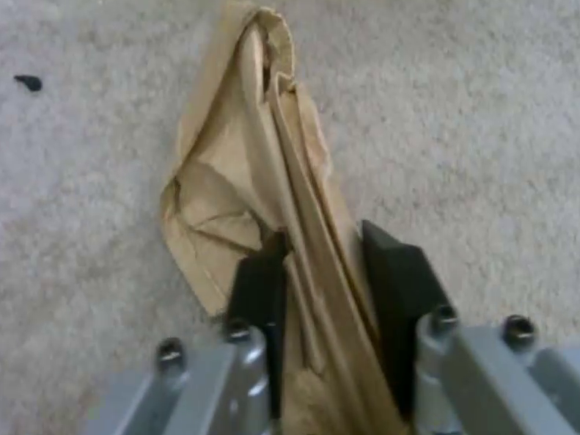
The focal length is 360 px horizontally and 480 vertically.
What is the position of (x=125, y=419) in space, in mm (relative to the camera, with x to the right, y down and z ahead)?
(-31, 29, 69)

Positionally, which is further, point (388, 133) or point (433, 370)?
point (388, 133)

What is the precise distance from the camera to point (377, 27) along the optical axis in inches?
8.33

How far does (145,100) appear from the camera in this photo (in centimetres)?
16.5

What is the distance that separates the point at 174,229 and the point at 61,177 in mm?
50

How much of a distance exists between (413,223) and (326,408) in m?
0.080

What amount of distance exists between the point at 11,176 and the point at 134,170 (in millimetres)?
46

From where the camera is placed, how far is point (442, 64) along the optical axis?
209 mm

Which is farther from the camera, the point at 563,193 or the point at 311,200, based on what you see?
the point at 563,193

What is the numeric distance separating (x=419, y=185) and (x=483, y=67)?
0.302 ft

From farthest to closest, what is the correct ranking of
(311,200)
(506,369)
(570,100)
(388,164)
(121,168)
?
(570,100), (388,164), (121,168), (311,200), (506,369)

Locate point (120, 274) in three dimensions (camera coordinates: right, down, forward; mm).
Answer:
(-63, 16, 136)

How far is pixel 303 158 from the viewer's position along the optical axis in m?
0.120

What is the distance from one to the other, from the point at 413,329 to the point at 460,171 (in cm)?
11.3

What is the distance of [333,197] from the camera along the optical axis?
11.9 cm

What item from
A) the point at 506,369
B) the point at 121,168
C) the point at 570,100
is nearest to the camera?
the point at 506,369

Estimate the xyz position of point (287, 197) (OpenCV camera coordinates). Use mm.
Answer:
(-1, -5, 116)

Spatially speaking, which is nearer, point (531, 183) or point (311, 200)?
point (311, 200)

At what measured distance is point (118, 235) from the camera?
0.464 feet

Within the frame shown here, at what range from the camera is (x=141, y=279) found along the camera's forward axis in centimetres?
13.6

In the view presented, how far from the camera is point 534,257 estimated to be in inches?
6.56

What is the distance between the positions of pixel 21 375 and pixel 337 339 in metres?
0.104

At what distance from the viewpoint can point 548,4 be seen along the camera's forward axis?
0.849 feet
